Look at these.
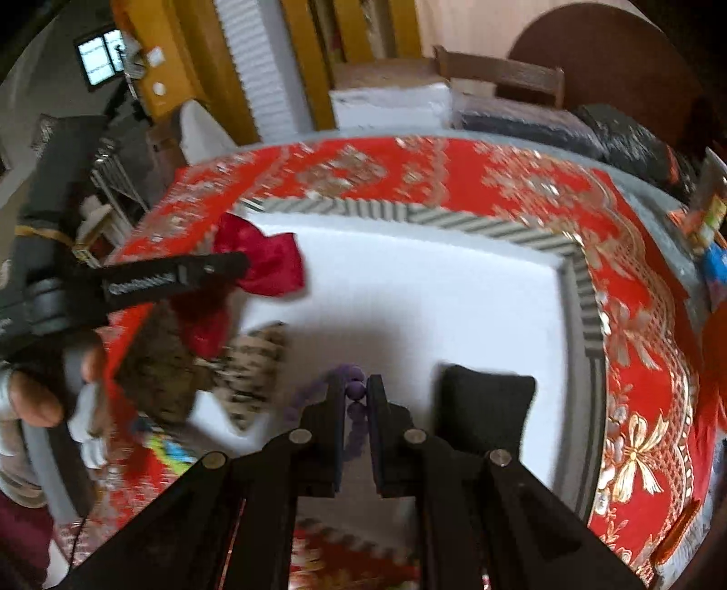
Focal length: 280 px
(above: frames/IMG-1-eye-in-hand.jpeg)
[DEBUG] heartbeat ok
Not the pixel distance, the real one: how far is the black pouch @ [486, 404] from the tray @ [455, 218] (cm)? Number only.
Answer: 14.6
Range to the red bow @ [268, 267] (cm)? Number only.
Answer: 18.6
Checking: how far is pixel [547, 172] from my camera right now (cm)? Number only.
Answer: 29.0
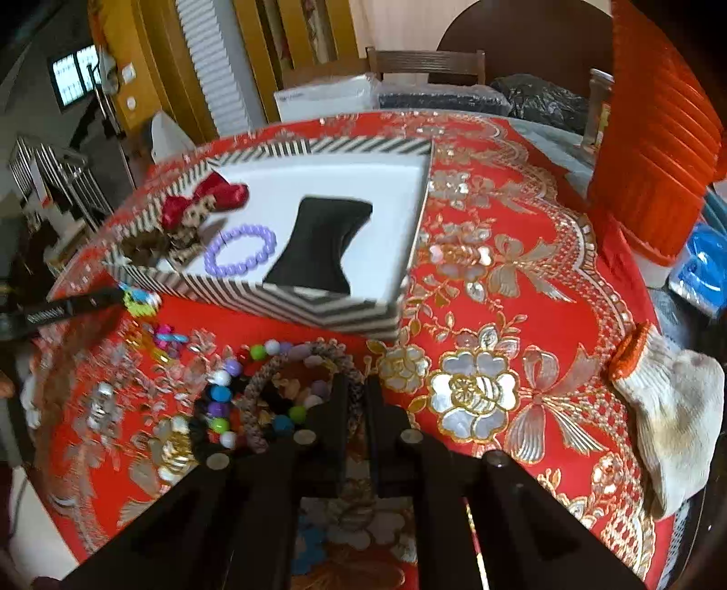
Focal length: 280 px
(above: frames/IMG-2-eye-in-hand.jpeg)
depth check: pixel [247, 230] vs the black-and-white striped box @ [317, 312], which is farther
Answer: pixel [247, 230]
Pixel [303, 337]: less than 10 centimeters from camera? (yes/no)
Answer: No
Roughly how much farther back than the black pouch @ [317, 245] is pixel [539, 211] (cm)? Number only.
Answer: 5.0
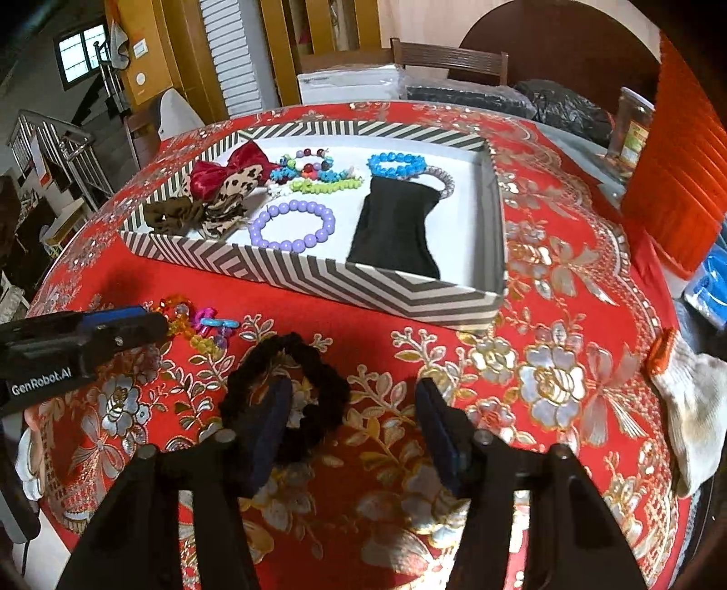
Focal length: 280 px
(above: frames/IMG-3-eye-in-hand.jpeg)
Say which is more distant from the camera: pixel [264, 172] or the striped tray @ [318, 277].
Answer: pixel [264, 172]
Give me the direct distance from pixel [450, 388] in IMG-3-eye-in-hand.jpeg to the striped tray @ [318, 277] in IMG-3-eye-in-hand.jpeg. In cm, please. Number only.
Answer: 8.9
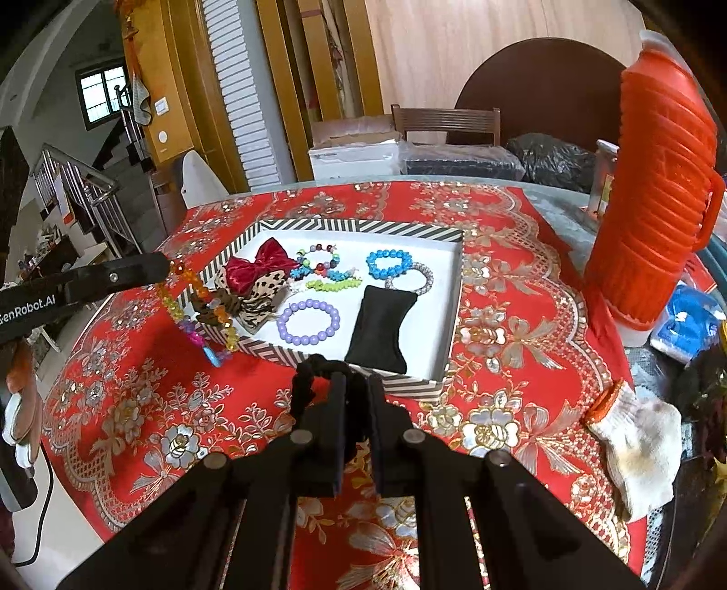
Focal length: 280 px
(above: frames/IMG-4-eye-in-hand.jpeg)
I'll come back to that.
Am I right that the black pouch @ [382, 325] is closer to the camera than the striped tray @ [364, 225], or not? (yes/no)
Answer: Yes
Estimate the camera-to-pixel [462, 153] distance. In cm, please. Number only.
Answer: 64.8
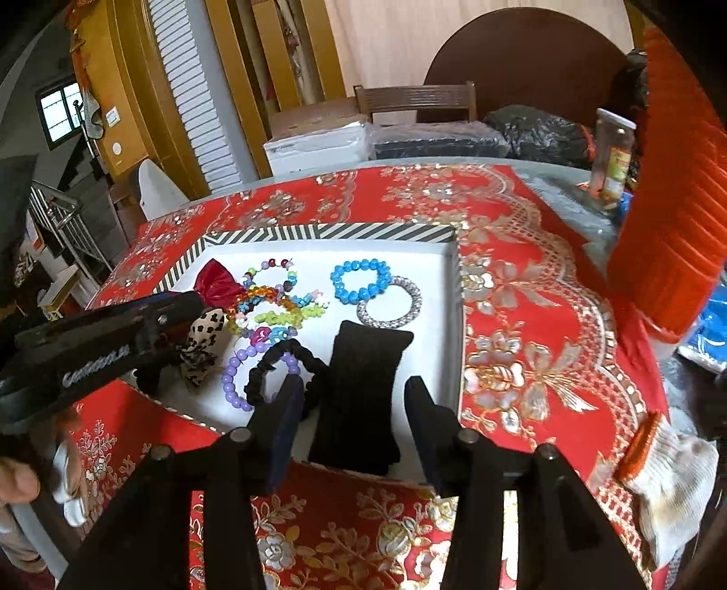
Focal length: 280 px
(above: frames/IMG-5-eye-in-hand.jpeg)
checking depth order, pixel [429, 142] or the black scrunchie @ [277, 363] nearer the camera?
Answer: black scrunchie @ [277, 363]
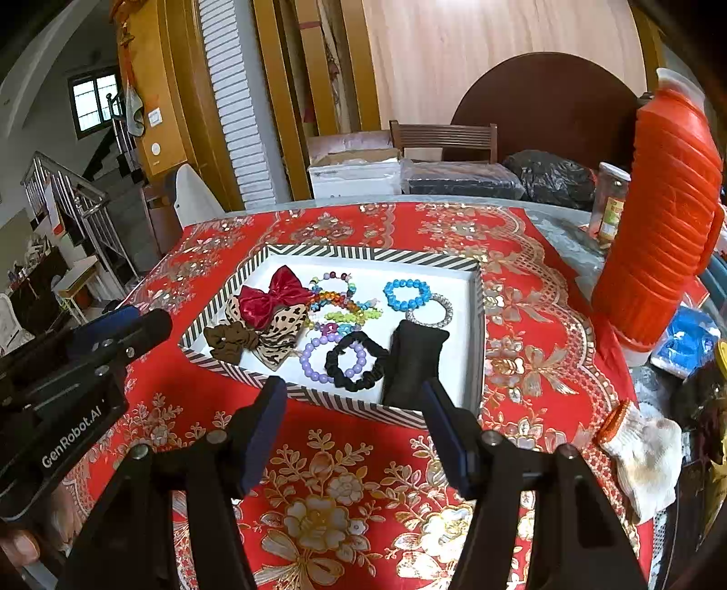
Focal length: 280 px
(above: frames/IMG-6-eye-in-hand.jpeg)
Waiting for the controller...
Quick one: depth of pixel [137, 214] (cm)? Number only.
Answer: 221.0
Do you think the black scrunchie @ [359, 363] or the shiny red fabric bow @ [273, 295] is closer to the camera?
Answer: black scrunchie
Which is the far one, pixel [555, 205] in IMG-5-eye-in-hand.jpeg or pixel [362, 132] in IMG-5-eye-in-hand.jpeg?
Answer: pixel [362, 132] in IMG-5-eye-in-hand.jpeg
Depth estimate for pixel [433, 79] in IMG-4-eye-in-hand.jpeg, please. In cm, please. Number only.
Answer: 80.7
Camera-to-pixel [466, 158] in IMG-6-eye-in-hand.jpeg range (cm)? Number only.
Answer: 94.2
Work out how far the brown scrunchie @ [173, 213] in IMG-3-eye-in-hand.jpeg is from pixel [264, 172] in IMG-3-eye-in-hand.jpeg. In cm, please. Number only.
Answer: 10.3
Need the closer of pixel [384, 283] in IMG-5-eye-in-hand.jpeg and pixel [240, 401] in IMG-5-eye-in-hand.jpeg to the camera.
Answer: pixel [240, 401] in IMG-5-eye-in-hand.jpeg
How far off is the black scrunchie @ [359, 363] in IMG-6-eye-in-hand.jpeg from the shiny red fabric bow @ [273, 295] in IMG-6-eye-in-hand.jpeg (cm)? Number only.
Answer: 14.5
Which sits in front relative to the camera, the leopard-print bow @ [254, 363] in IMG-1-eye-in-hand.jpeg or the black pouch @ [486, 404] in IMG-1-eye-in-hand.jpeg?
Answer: black pouch
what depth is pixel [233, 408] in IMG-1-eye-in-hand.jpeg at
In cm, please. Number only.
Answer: 16.1
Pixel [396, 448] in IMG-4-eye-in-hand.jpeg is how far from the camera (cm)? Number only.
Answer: 7.6
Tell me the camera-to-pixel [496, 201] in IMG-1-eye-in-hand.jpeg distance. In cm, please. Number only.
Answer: 26.2
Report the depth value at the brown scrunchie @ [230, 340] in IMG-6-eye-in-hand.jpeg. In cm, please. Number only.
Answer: 28.6
